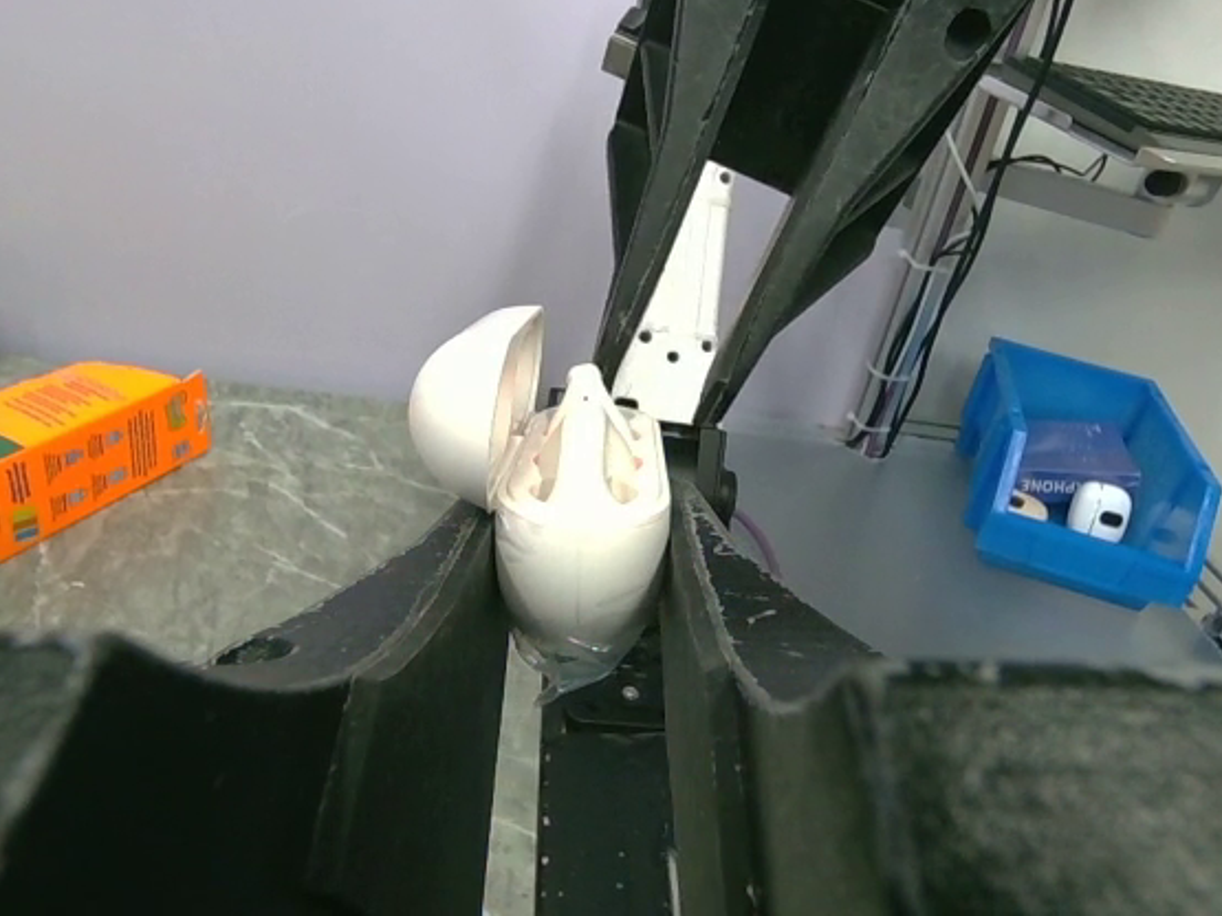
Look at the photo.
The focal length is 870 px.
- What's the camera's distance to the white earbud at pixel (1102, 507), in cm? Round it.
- The white earbud at pixel (1102, 507) is at a depth of 72 cm.
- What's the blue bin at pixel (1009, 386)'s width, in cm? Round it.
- Measured across, the blue bin at pixel (1009, 386) comes to 22 cm.
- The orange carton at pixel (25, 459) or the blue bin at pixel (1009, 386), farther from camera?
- Measured from the camera, the farther of the orange carton at pixel (25, 459) and the blue bin at pixel (1009, 386) is the blue bin.
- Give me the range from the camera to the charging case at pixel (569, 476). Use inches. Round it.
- From where the picture was taken, the charging case at pixel (569, 476) is about 4 in away.
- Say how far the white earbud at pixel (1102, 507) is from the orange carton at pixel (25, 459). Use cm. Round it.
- The white earbud at pixel (1102, 507) and the orange carton at pixel (25, 459) sit about 78 cm from each other.
